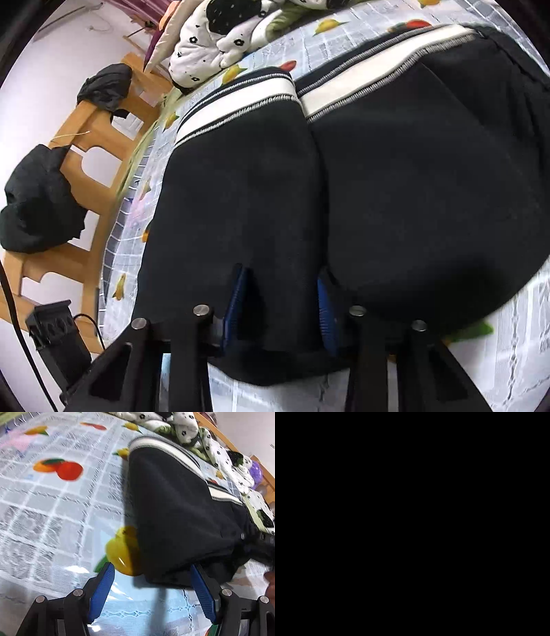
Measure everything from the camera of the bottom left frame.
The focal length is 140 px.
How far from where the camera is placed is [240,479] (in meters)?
0.869

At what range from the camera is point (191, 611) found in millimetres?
129

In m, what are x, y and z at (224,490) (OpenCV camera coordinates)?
(0.277, -0.112, 0.378)

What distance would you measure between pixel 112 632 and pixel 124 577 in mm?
54

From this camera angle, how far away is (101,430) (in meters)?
0.318

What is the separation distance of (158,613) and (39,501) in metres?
0.176

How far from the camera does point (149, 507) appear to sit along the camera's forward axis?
0.149m

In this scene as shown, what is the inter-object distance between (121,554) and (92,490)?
96 mm

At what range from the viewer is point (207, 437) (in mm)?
617

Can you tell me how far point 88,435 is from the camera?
0.896ft

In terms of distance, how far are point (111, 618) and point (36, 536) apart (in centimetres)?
10.2

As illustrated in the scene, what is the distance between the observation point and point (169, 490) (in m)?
0.159

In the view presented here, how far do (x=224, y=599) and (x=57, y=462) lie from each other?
25.7 centimetres

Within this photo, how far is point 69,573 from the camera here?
106mm

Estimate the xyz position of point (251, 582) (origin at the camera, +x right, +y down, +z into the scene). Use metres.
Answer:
(0.257, 0.133, 0.218)

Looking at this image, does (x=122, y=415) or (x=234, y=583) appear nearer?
(x=234, y=583)

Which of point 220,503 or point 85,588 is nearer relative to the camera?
point 85,588

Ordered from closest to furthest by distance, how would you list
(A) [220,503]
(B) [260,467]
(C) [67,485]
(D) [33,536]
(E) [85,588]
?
(E) [85,588], (D) [33,536], (C) [67,485], (A) [220,503], (B) [260,467]

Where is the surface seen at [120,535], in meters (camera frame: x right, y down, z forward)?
(-0.019, 0.013, 0.156)

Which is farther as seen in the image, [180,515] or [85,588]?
[180,515]

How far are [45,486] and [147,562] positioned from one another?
154mm

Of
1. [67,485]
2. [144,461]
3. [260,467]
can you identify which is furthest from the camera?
[260,467]

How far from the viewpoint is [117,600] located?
4.28 inches
